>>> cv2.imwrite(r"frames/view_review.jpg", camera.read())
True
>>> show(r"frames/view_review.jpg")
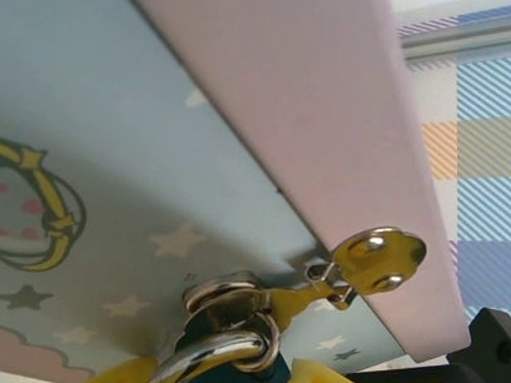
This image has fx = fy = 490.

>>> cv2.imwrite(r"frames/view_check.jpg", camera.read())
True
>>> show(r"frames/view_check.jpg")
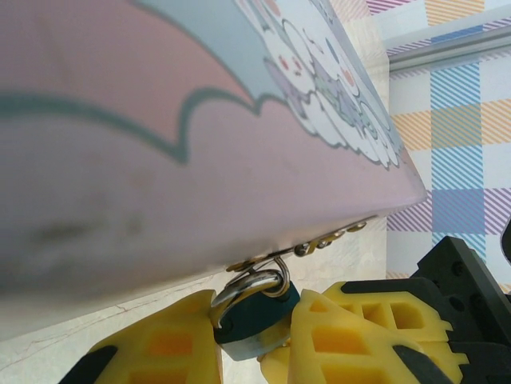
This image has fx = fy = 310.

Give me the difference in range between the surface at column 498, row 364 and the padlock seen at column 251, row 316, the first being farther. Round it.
The depth offset of the surface at column 498, row 364 relative to the padlock seen at column 251, row 316 is 1 inch.

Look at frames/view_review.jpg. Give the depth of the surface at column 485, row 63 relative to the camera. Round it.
The z-distance from the camera to the surface at column 485, row 63 is 29 inches.

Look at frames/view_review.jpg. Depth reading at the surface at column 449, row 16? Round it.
The distance between the lens and the surface at column 449, row 16 is 28 inches.

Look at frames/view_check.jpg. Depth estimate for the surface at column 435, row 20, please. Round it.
Along the camera's viewing axis, the surface at column 435, row 20 is 23 inches out.

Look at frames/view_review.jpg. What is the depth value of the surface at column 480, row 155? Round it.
In camera coordinates, the surface at column 480, row 155 has a depth of 28 inches.

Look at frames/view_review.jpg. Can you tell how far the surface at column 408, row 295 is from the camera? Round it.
The surface at column 408, row 295 is at a depth of 4 inches.

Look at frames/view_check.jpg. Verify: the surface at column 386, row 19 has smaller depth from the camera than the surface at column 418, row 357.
no

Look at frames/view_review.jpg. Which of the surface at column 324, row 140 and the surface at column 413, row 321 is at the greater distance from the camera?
Between the surface at column 413, row 321 and the surface at column 324, row 140, the one that lies farther from the camera is the surface at column 413, row 321.

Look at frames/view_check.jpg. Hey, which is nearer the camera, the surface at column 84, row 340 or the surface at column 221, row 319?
Comparing the surface at column 84, row 340 with the surface at column 221, row 319, the nearer to the camera is the surface at column 221, row 319.

